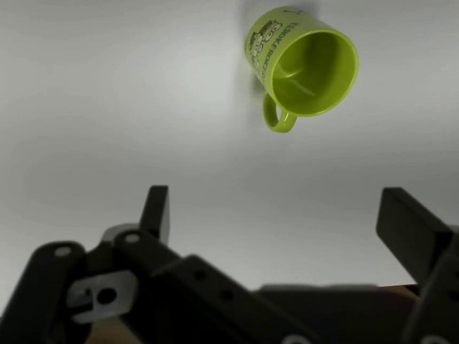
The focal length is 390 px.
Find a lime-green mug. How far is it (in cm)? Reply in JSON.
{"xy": [301, 55], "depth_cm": 44.3}
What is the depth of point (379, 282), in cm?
73.2
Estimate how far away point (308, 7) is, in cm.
42.7
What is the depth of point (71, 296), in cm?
10.1
